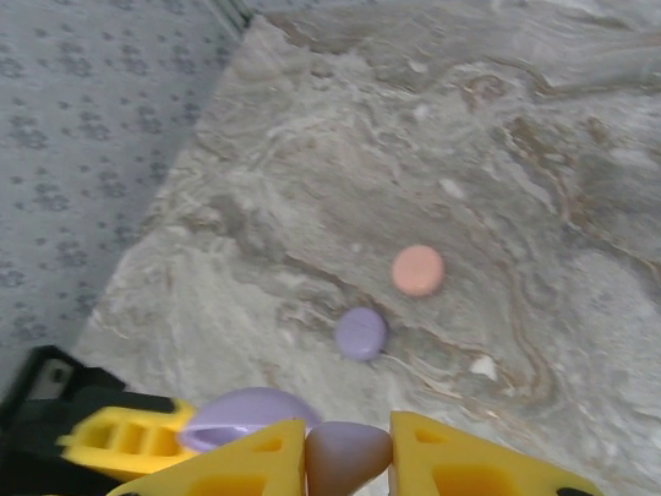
Q1. Please tell me the depth of the lilac round case seen at column 361, row 332 as seen from the camera. I need it in centimeters.
A1. ~43.5cm

Q2. Judging by depth only, is the spot at pixel column 400, row 437 nearer to the viewer than the pink round case seen at column 418, row 270? Answer yes or no.
A2. yes

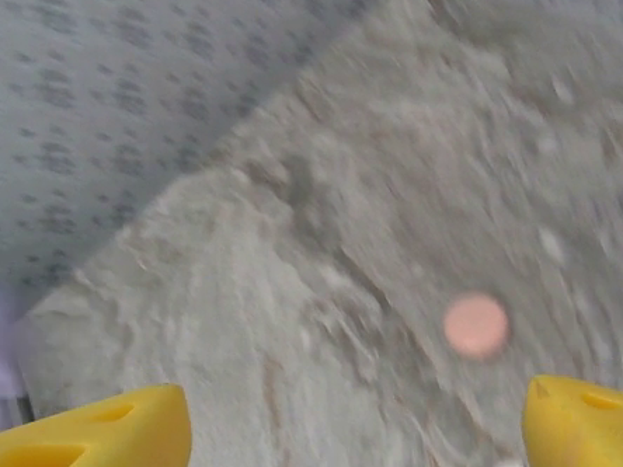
Q3. Please tell me the depth of the pinkish round case seen at column 476, row 323 as seen from the camera. I need it in centimeters.
A3. ~41.0cm

Q4. Judging by depth only, is the spot at pixel column 554, row 103 nearer to the viewer than the spot at pixel column 162, row 25? Answer yes or no.
A4. yes

